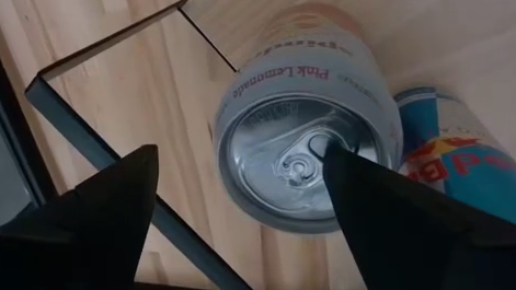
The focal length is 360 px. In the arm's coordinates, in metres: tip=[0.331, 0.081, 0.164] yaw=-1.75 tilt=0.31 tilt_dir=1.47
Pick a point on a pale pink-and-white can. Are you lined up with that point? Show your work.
Pale pink-and-white can: pixel (307, 159)
Spot straight below the gripper: (254, 147)
Offset right in the image ~ 0.017 m
Offset up in the image ~ -0.002 m
Image right, in the arm's axes = (cos(yaw), sin(yaw)) = (cos(-1.75), sin(-1.75)) = (-0.178, -0.984)
Image up, in the arm's axes = (-sin(yaw), cos(yaw)) = (0.984, -0.178)
Move = offset right * image right + offset up * image up = 0.017 * (-0.178, -0.984) + (-0.002) * (0.984, -0.178) = (-0.005, -0.016) m
New position = tip + move = (0.331, 0.081) + (-0.005, -0.016) = (0.326, 0.065) m
Distance to move = sqrt((-0.005)**2 + (-0.016)**2) = 0.017 m
Lined up (within 0.02 m)? 0.017 < 0.02, so yes
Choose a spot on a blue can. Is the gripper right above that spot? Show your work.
Blue can: pixel (460, 170)
Spot straight below the gripper: (254, 147)
Offset right in the image ~ 0.074 m
Offset up in the image ~ -0.018 m
Image right, in the arm's axes = (cos(yaw), sin(yaw)) = (cos(-1.75), sin(-1.75)) = (-0.178, -0.984)
Image up, in the arm's axes = (-sin(yaw), cos(yaw)) = (0.984, -0.178)
Move = offset right * image right + offset up * image up = 0.074 * (-0.178, -0.984) + (-0.018) * (0.984, -0.178) = (-0.031, -0.070) m
New position = tip + move = (0.331, 0.081) + (-0.031, -0.070) = (0.300, 0.011) m
Distance to move = sqrt((-0.031)**2 + (-0.070)**2) = 0.077 m
Lined up (within 0.02 m)? 0.077 >= 0.02, so no
